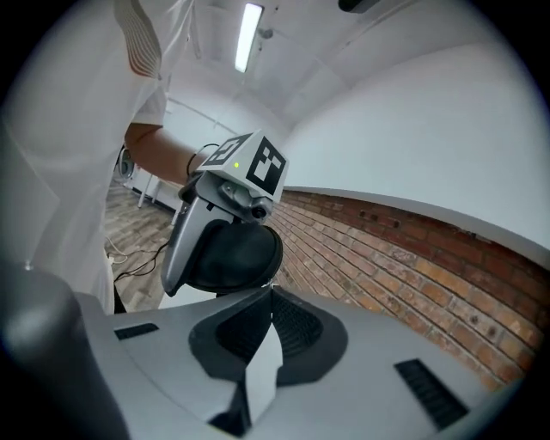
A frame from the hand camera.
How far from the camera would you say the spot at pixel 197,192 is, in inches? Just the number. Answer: 4.3
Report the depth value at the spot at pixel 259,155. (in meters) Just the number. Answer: 0.122
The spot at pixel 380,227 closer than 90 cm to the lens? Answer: Yes.
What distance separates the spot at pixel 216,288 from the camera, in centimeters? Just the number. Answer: 10.2
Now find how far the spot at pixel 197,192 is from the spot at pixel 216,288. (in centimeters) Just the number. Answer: 8.9
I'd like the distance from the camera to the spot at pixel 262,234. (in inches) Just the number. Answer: 4.2
